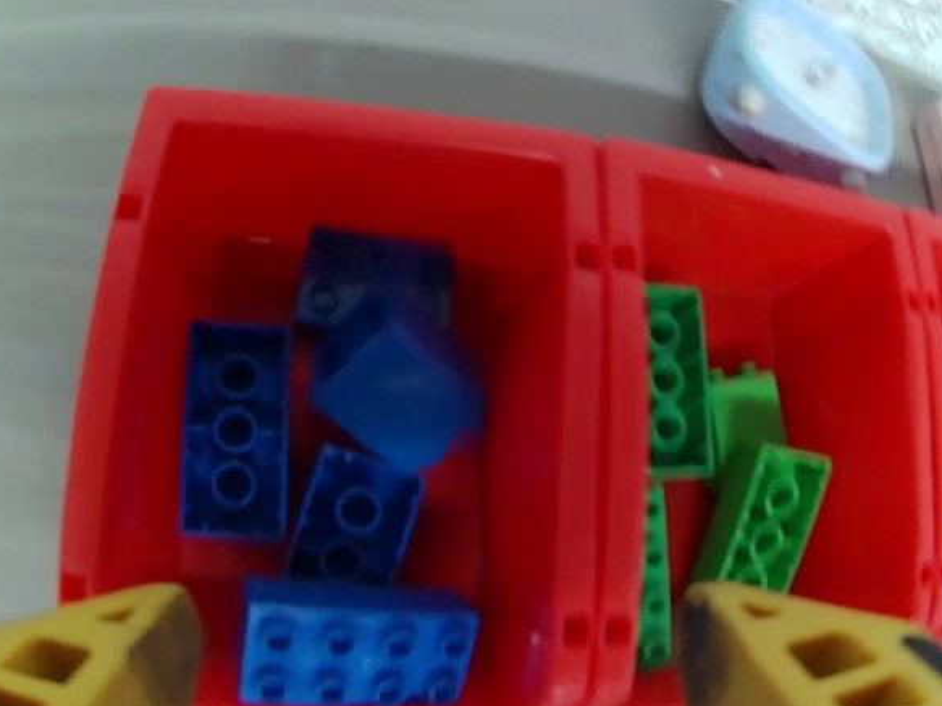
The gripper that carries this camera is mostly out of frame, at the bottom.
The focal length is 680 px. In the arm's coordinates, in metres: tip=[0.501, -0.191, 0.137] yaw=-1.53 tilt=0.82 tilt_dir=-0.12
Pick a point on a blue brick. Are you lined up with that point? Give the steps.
Blue brick: pixel (327, 645)
Where the gripper would land if it went straight down: (379, 586)
Offset right in the image ≈ -0.014 m
Offset up in the image ≈ -0.015 m
Image right, in the arm's axes = (cos(yaw), sin(yaw)) = (cos(-1.53), sin(-1.53)) = (0.041, -0.999)
Image up, in the arm's axes = (-sin(yaw), cos(yaw)) = (0.999, 0.041)
Move = offset right × image right + offset up × image up = -0.014 × (0.041, -0.999) + (-0.015) × (0.999, 0.041) = (-0.016, 0.013) m
New position = tip + move = (0.501, -0.191) + (-0.016, 0.013) = (0.485, -0.178) m
Length of the move = √((-0.016)² + 0.013²) = 0.021 m
Lined up (within 0.02 m)? 0.021 ≥ 0.02, so no
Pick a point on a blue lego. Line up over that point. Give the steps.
Blue lego: pixel (362, 504)
Where the gripper would land if it went straight down: (379, 586)
Offset right in the image ≈ -0.003 m
Offset up in the image ≈ 0.023 m
Image right, in the arm's axes = (cos(yaw), sin(yaw)) = (cos(-1.53), sin(-1.53)) = (0.041, -0.999)
Image up, in the arm's axes = (-sin(yaw), cos(yaw)) = (0.999, 0.041)
Move = offset right × image right + offset up × image up = -0.003 × (0.041, -0.999) + 0.023 × (0.999, 0.041) = (0.023, 0.004) m
New position = tip + move = (0.501, -0.191) + (0.023, 0.004) = (0.524, -0.187) m
Length of the move = √(0.023² + 0.004²) = 0.023 m
Lined up to begin with (within 0.02 m)? 0.023 ≥ 0.02, so no
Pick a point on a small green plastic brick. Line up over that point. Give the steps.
Small green plastic brick: pixel (771, 485)
Where the gripper would land if it went straight down: (379, 586)
Offset right in the image ≈ 0.126 m
Offset up in the image ≈ 0.023 m
Image right, in the arm's axes = (cos(yaw), sin(yaw)) = (cos(-1.53), sin(-1.53)) = (0.041, -0.999)
Image up, in the arm's axes = (-sin(yaw), cos(yaw)) = (0.999, 0.041)
Move = offset right × image right + offset up × image up = 0.126 × (0.041, -0.999) + 0.023 × (0.999, 0.041) = (0.028, -0.125) m
New position = tip + move = (0.501, -0.191) + (0.028, -0.125) = (0.529, -0.316) m
Length of the move = √(0.028² + (-0.125)²) = 0.128 m
Lined up to begin with (within 0.02 m)? 0.128 ≥ 0.02, so no
